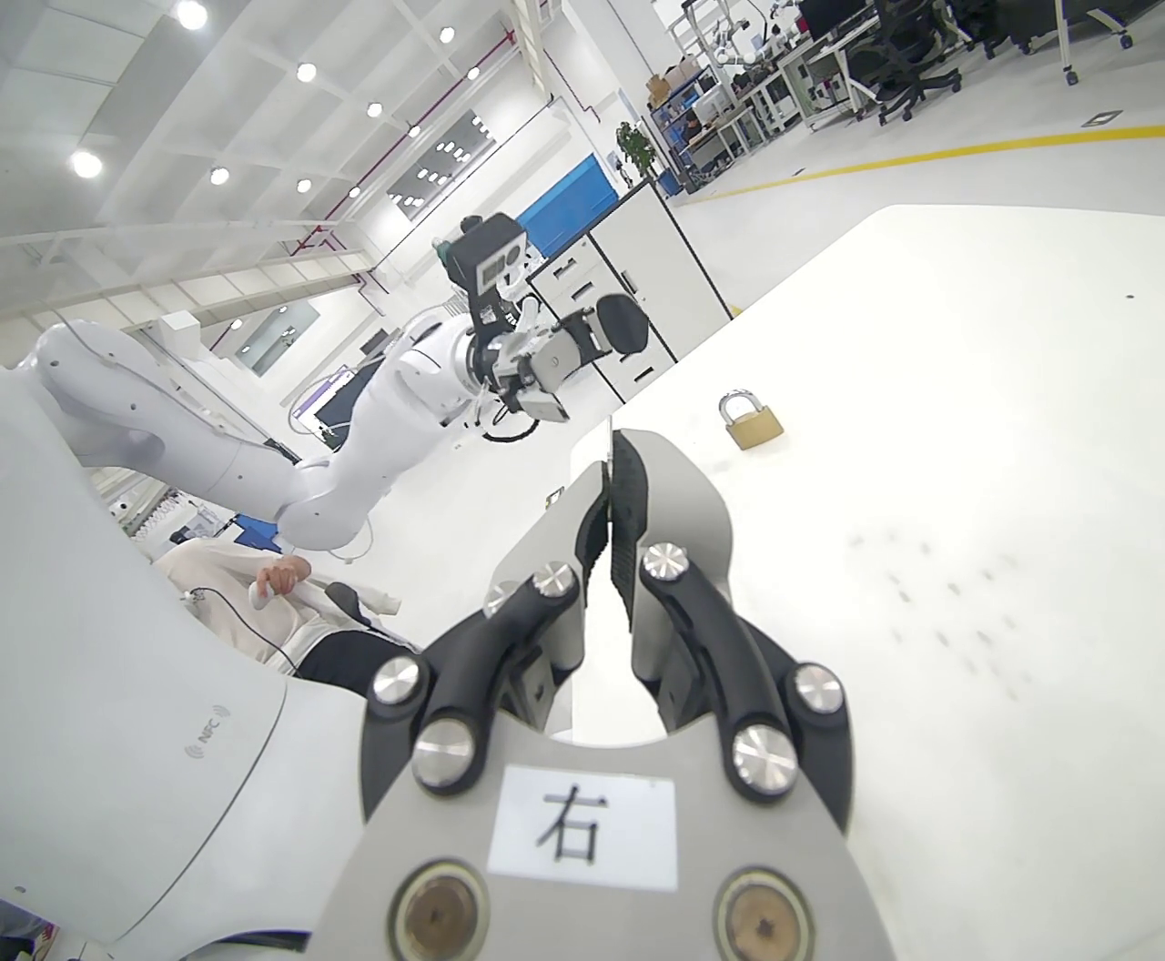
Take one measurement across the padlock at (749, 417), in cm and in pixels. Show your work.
True size ≈ 4.1 cm
Edges: (728, 432), (765, 406)
Size in the image = √((765 - 728)² + (432 - 406)²) = 45 px
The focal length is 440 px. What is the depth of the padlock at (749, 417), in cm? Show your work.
Distance from the camera = focal length · true size / size in the image = 440 · 4.1 / 45 = 40.1 cm
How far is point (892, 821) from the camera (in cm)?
17.8
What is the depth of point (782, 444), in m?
0.40
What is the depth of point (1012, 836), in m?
0.15
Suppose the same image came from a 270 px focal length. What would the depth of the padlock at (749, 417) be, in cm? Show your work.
Distance from the camera = focal length · true size / size in the image = 270 · 4.1 / 45 = 24.6 cm
